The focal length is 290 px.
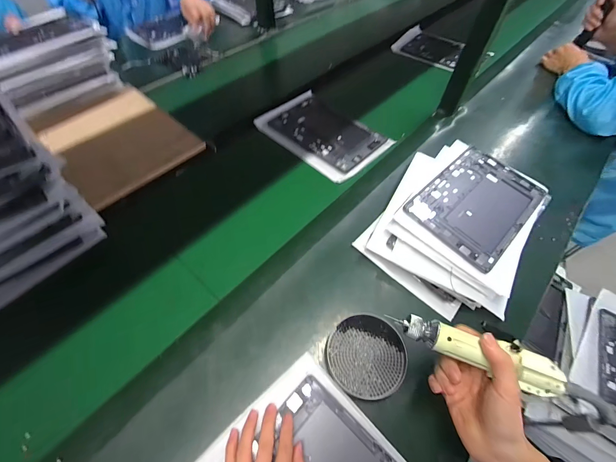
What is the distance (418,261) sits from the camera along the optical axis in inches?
19.07

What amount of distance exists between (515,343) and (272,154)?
0.55 meters

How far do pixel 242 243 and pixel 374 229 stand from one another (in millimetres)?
247

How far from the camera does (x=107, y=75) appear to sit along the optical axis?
0.72m

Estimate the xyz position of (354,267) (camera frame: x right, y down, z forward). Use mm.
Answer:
(82, 65, 512)

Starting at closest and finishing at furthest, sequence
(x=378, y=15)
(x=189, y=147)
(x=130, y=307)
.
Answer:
(x=130, y=307) < (x=189, y=147) < (x=378, y=15)

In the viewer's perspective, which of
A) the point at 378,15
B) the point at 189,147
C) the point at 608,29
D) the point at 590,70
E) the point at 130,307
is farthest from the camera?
the point at 378,15

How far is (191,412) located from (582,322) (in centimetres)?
79.2

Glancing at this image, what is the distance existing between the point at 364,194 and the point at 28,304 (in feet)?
2.35

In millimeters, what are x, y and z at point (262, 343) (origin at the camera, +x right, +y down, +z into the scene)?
(-68, 167, 433)

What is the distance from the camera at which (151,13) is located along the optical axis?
3.548 feet

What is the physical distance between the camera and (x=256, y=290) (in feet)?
1.54

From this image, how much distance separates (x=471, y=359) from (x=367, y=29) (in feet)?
4.82

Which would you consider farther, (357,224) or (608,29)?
(608,29)

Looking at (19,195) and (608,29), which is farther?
(608,29)

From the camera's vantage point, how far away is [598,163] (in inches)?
27.93

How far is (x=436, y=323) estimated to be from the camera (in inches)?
13.52

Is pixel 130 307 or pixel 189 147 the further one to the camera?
pixel 189 147

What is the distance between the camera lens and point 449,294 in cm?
47.6

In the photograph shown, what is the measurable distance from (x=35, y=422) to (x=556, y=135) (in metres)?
1.17

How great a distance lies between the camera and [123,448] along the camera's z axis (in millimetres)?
357

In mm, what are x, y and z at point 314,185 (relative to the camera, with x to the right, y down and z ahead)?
(15, -96, 621)

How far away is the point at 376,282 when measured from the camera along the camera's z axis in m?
0.50
